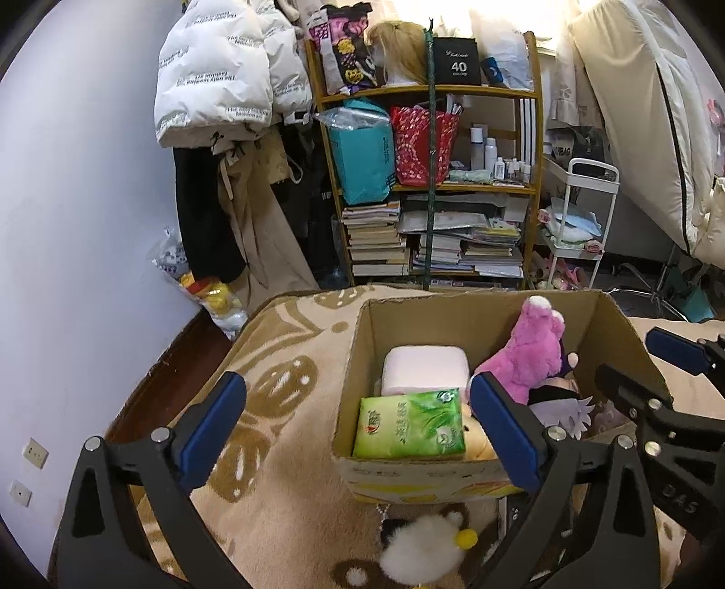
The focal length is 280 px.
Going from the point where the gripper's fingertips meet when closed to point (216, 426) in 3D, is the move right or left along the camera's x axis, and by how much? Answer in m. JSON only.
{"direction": "left", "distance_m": 0.047}

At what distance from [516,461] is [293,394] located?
0.27 m

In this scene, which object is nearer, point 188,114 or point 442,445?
point 442,445

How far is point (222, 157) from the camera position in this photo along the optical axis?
684 millimetres

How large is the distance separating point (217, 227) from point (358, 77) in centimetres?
63.0

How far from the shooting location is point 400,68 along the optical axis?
0.64 meters

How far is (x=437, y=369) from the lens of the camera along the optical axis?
22.8 cm

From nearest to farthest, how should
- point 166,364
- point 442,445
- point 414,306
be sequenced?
1. point 442,445
2. point 414,306
3. point 166,364

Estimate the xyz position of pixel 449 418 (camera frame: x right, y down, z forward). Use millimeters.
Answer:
(60, 81, 164)

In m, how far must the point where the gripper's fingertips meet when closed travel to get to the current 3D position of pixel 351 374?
0.05

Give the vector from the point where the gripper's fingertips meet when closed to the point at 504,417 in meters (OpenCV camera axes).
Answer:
(0.049, 0.006, -0.052)

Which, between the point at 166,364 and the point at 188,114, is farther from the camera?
the point at 166,364

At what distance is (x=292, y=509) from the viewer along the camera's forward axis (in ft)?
0.61

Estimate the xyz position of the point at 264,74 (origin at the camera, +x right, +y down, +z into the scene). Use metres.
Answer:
(-0.215, -0.503, 0.465)

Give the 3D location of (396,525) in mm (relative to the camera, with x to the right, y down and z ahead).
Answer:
(27, 162, 146)

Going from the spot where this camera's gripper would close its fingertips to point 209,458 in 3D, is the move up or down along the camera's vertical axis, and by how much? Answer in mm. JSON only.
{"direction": "down", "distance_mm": 17}

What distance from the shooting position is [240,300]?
3.124 feet

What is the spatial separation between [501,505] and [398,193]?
89.2 centimetres

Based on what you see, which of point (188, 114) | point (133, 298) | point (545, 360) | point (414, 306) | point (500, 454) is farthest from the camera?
point (133, 298)

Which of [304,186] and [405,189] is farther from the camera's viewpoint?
[304,186]

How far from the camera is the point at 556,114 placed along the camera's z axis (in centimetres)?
67.3

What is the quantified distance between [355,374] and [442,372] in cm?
8.3

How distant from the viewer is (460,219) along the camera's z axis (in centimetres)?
88.8

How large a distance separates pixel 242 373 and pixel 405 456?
27.4 cm

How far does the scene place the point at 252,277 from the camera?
0.95 meters

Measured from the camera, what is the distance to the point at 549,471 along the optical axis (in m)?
0.05

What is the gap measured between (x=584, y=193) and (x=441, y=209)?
58.3 cm
